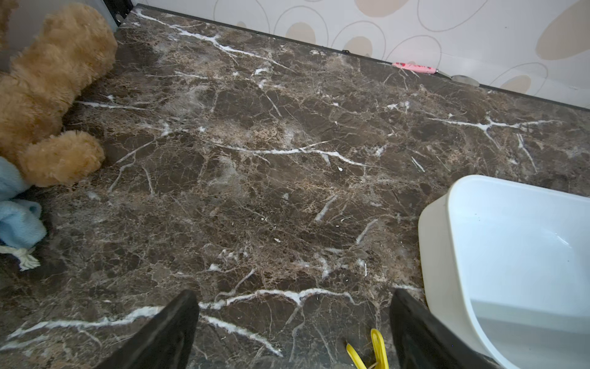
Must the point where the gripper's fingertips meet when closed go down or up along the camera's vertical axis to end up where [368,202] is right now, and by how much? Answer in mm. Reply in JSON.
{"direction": "up", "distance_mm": 29}

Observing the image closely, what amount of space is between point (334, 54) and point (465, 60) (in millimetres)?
257

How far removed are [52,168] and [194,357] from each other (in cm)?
21.3

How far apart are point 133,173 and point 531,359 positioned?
470 mm

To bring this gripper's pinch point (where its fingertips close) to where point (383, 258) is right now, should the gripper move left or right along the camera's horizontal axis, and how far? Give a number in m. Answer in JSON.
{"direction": "right", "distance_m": 0.105}

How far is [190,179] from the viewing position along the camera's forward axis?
241 millimetres

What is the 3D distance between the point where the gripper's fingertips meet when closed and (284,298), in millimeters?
126

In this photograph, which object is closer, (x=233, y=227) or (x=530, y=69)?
(x=233, y=227)

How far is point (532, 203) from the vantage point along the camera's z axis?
9.35 inches

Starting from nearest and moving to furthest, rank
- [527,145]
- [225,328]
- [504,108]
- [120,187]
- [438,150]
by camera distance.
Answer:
1. [225,328]
2. [120,187]
3. [438,150]
4. [527,145]
5. [504,108]

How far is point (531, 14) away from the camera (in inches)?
12.90

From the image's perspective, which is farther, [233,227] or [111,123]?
[111,123]

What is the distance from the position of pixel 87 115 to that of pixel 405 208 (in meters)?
0.41

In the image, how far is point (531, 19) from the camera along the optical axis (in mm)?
332

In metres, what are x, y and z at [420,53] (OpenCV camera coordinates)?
(0.245, -0.232, 0.391)

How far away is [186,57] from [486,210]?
1.528 feet

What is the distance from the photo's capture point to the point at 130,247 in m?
0.21

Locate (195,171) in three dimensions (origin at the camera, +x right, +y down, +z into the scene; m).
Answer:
(-0.114, -0.015, 0.245)

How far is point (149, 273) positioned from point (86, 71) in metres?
0.23

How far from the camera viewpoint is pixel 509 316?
0.23 metres

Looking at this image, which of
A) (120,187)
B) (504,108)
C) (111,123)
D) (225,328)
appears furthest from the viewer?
(504,108)

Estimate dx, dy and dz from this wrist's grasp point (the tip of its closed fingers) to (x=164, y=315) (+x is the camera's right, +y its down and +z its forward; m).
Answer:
(-0.047, -0.005, -0.019)

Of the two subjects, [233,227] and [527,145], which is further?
[527,145]

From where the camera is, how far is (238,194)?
242 mm

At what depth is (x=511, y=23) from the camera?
340mm

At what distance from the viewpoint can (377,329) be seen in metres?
0.21

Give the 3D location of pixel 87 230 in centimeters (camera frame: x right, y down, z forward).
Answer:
(-20.5, 4.3, 20.6)
